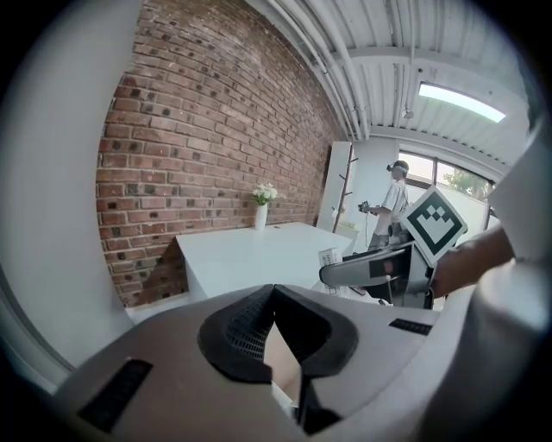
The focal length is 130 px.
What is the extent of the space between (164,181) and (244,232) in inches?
21.42

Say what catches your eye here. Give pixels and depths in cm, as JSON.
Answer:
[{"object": "person", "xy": [394, 203], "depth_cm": 122.8}]

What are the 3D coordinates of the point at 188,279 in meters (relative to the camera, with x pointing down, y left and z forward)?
(0.304, 0.467, 0.604)

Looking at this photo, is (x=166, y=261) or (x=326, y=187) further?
(x=326, y=187)

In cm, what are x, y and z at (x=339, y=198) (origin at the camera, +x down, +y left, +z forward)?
(-35.0, -93.3, 177.4)

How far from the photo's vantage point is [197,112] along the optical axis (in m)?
0.482

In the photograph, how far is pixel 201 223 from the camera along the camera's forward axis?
68.5cm

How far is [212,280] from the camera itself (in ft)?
1.202

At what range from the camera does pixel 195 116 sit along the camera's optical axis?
1.578ft

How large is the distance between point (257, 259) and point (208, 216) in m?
0.394

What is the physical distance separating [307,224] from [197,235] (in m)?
1.488

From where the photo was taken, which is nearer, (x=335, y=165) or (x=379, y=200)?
(x=335, y=165)

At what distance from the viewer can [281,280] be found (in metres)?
0.438

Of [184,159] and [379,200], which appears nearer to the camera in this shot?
[184,159]

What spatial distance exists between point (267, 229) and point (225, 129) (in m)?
0.747

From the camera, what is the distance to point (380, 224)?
1388 mm

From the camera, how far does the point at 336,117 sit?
178.5cm

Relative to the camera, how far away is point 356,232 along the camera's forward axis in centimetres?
156.5
